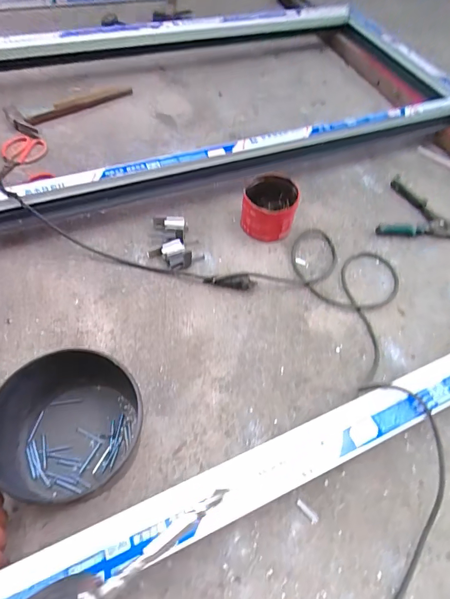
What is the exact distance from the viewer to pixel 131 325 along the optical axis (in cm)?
64.5

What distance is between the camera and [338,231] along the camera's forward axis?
78.3cm

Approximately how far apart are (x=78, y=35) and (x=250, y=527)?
1259 millimetres

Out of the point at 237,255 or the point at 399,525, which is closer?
the point at 399,525

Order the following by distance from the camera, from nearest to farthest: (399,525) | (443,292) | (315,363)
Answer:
(399,525) → (315,363) → (443,292)

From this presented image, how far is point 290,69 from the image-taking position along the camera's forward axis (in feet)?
3.409

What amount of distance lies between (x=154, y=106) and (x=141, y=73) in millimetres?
270

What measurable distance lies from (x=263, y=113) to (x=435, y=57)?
505mm

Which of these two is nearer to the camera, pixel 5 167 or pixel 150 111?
pixel 5 167

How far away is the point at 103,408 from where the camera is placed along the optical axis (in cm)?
55.7

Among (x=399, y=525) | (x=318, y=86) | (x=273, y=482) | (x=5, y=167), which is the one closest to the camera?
(x=273, y=482)

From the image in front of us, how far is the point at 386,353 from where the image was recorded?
65.4cm

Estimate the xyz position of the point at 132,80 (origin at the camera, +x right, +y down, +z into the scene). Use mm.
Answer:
(-296, -706, 1197)

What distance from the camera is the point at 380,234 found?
2.556 feet

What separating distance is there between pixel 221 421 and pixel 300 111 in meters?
0.862

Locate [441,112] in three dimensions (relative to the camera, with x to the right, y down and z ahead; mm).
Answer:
(508, -438, 871)

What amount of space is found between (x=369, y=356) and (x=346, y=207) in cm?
35.0

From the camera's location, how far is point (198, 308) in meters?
0.661

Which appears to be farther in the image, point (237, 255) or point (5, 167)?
point (5, 167)

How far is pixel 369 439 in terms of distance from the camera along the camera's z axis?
1.538ft

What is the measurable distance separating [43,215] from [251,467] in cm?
58.7

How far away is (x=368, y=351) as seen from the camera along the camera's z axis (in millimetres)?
649

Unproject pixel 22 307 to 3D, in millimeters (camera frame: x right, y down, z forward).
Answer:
(-356, 13, 653)
